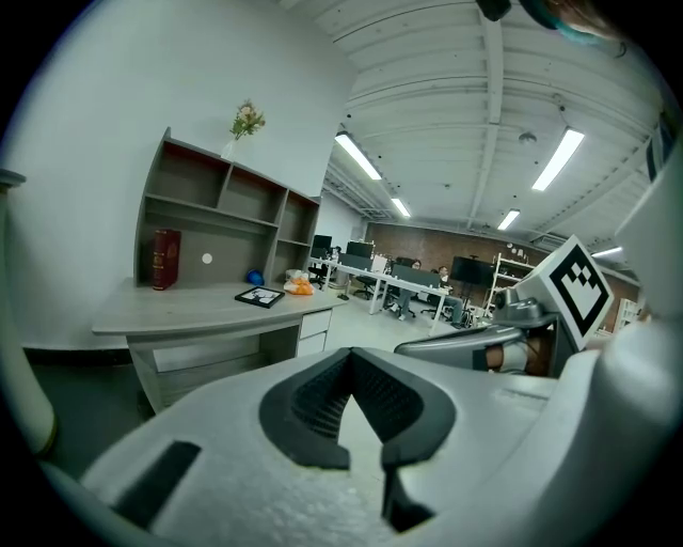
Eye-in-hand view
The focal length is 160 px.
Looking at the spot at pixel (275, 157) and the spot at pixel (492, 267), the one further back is the spot at pixel (492, 267).
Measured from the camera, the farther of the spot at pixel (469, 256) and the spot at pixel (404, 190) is the spot at pixel (469, 256).
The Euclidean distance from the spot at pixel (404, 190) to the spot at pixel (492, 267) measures 3.4 m.
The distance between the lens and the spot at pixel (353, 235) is 5.5 m.
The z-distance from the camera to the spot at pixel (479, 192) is 2.3 m.
